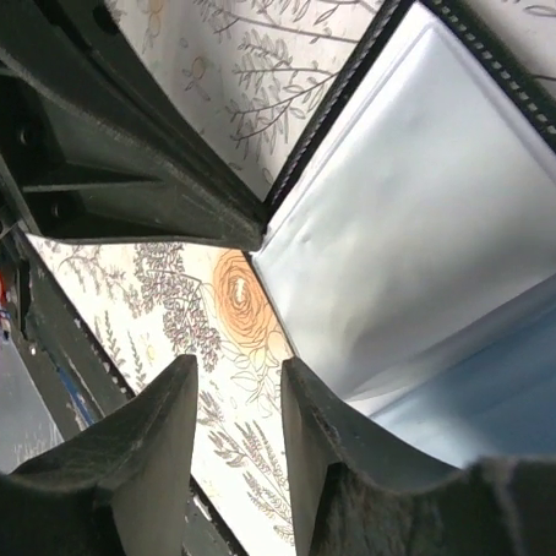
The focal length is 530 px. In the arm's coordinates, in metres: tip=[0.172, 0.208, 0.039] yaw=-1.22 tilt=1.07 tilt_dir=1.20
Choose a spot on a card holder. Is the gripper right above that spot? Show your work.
Card holder: at (462, 219)
Going straight down, the gripper lands at: (324, 341)
Error right in the picture: about 0.043 m
Error up in the picture: about 0.042 m
Picture right, in the arm's axes = (cos(yaw), sin(yaw)) = (cos(-1.22), sin(-1.22)) = (0.344, -0.939)
Picture up, in the arm's axes = (-sin(yaw), cos(yaw)) = (0.939, 0.344)
Move = error right * picture right + error up * picture up = 0.043 * (0.344, -0.939) + 0.042 * (0.939, 0.344) = (0.054, -0.026) m
Target = tip + move = (0.172, 0.208) + (0.054, -0.026) = (0.226, 0.182) m
Distance to move = sqrt(0.054^2 + (-0.026)^2) = 0.060 m
Lined up (within 0.02 m)? 0.060 >= 0.02, so no
